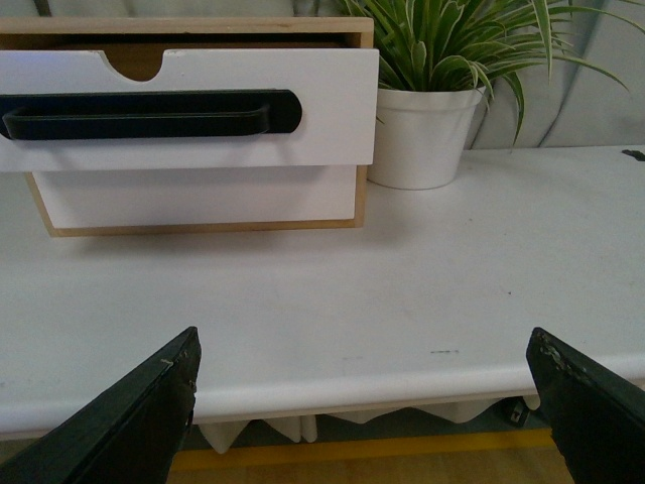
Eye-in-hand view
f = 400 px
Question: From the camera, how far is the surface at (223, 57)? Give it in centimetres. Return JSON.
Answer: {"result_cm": 26.2}

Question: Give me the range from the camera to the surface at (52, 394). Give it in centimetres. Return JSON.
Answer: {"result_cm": 26.5}

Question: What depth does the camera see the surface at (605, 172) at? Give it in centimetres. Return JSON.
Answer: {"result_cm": 61.5}

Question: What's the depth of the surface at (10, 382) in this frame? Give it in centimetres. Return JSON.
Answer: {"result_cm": 27.4}

